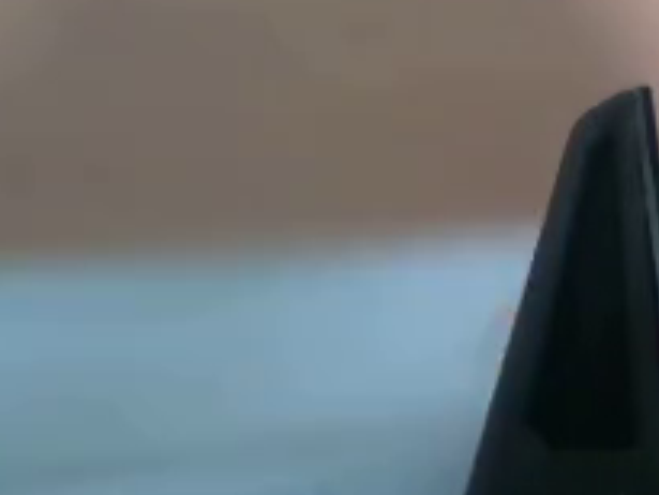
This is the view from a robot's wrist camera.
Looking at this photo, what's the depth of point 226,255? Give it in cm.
about 20.5 cm
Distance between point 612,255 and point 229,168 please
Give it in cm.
about 13.0 cm
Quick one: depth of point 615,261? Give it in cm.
about 8.7 cm
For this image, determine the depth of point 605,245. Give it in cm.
about 8.9 cm
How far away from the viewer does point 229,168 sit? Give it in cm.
about 21.0 cm
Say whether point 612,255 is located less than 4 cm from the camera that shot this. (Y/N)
N
